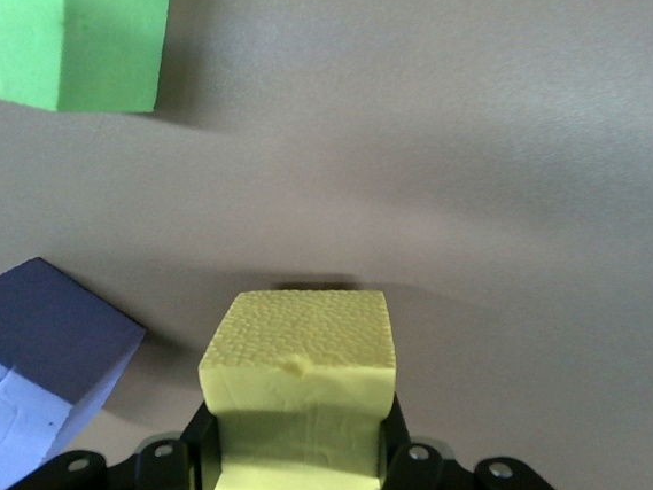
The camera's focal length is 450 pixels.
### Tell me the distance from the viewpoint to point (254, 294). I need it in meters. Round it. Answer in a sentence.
It's roughly 0.18 metres from the lens.

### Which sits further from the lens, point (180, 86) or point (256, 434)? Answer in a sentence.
Point (180, 86) is the farther one.

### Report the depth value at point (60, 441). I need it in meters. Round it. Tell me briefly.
Close to 0.18 metres.

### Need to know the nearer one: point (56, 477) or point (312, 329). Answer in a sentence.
It's point (56, 477).

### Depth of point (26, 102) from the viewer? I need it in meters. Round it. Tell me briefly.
Looks like 0.13 metres.

